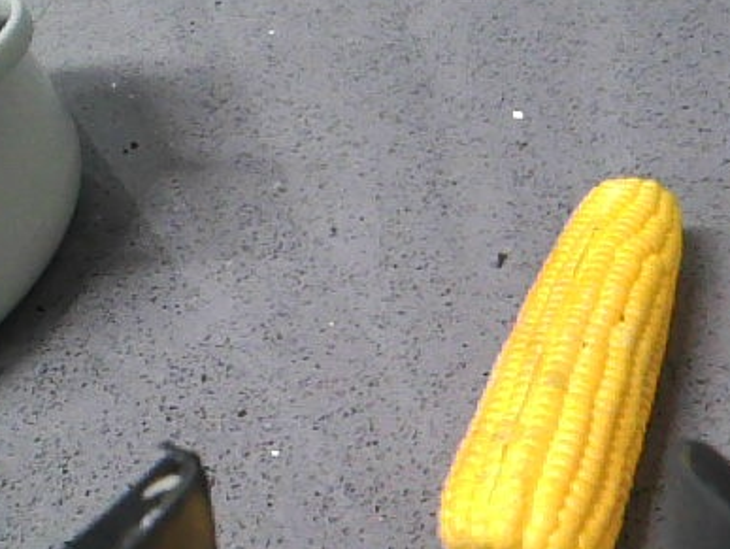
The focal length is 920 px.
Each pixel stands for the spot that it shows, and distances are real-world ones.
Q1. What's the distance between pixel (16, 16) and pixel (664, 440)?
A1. 10.9 inches

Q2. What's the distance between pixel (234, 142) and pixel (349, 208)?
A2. 3.7 inches

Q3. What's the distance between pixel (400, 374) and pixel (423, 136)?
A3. 5.6 inches

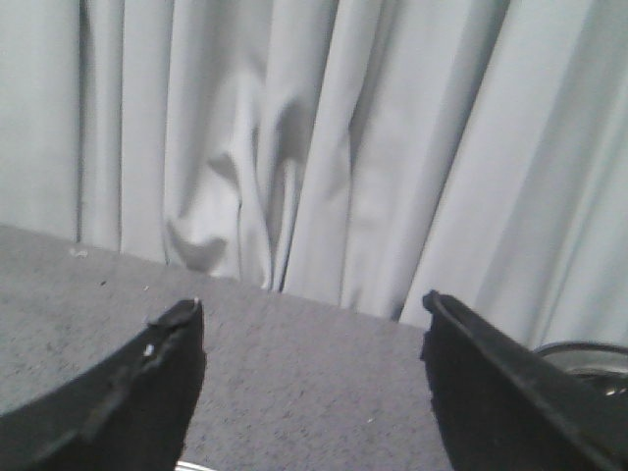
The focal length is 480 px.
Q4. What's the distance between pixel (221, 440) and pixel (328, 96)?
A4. 14.3 inches

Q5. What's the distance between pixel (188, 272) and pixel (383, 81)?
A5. 14.0 inches

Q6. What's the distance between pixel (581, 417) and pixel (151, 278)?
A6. 24.3 inches

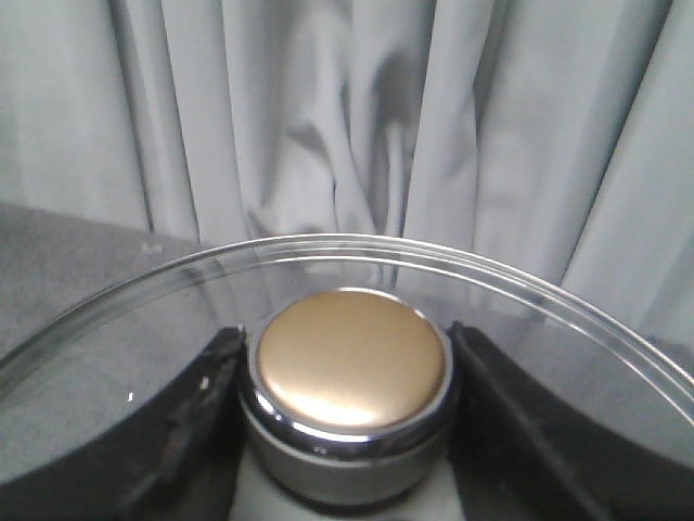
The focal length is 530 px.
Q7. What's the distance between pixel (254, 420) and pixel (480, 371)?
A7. 1.6 inches

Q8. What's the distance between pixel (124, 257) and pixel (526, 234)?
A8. 16.6 inches

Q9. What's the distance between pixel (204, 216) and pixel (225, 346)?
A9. 20.3 inches

